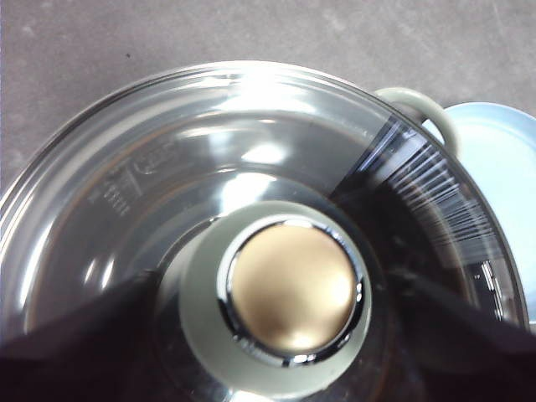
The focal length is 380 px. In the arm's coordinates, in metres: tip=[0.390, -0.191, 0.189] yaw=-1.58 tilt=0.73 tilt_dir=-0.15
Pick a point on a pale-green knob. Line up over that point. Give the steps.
Pale-green knob: at (289, 292)
Where the gripper would land: (274, 278)
Offset right in the image: about 0.001 m
Offset up in the image: about -0.009 m
Image right, in the arm's axes = (cos(yaw), sin(yaw)) = (cos(-1.58), sin(-1.58)) = (-0.009, -1.000)
Image up, in the arm's axes = (-sin(yaw), cos(yaw)) = (1.000, -0.009)
Move = offset right * image right + offset up * image up = 0.001 * (-0.009, -1.000) + (-0.009) * (1.000, -0.009) = (-0.009, -0.001) m
Goal = tip + move = (0.390, -0.191) + (-0.009, -0.001) = (0.381, -0.192) m
Length of the move = sqrt((-0.009)^2 + (-0.001)^2) = 0.009 m
Already lined up (within 0.02 m)? 0.009 < 0.02, so yes
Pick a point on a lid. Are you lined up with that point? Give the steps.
Lid: at (193, 167)
Where the gripper would land: (274, 278)
Offset right in the image: about -0.036 m
Offset up in the image: about 0.066 m
Image right, in the arm's axes = (cos(yaw), sin(yaw)) = (cos(-1.58), sin(-1.58)) = (-0.009, -1.000)
Image up, in the arm's axes = (-sin(yaw), cos(yaw)) = (1.000, -0.009)
Move = offset right * image right + offset up * image up = -0.036 * (-0.009, -1.000) + 0.066 * (1.000, -0.009) = (0.066, 0.035) m
Goal = tip + move = (0.390, -0.191) + (0.066, 0.035) = (0.456, -0.156) m
Length of the move = sqrt(0.066^2 + 0.035^2) = 0.075 m
Lined up (within 0.02 m)? 0.075 >= 0.02, so no
